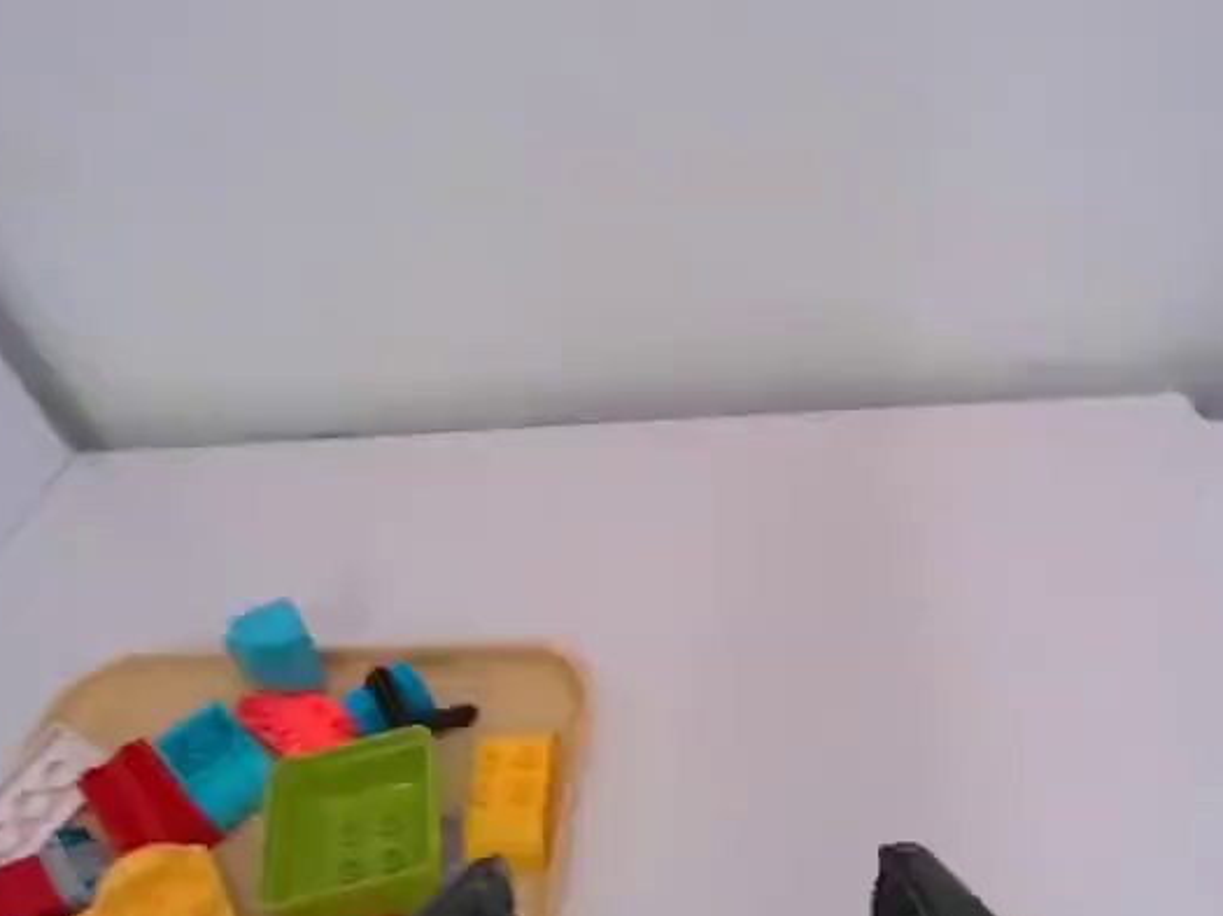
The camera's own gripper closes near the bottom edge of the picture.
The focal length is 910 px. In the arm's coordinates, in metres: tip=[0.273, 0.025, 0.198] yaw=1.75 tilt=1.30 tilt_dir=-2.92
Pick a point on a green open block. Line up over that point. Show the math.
Green open block: at (350, 833)
Where the gripper would land: below the image
Error right in the image ≈ -0.156 m
Error up in the image ≈ 0.140 m
Image right, in the arm's axes = (cos(yaw), sin(yaw)) = (cos(1.75), sin(1.75)) = (-0.178, 0.984)
Image up, in the arm's axes = (-sin(yaw), cos(yaw)) = (-0.984, -0.178)
Move = error right × image right + error up × image up = -0.156 × (-0.178, 0.984) + 0.140 × (-0.984, -0.178) = (-0.110, -0.178) m
Target = tip + move = (0.273, 0.025) + (-0.110, -0.178) = (0.163, -0.153) m
Length of the move = √((-0.110)² + (-0.178)²) = 0.209 m
Lined up before moving (within 0.02 m)? 0.209 ≥ 0.02, so no
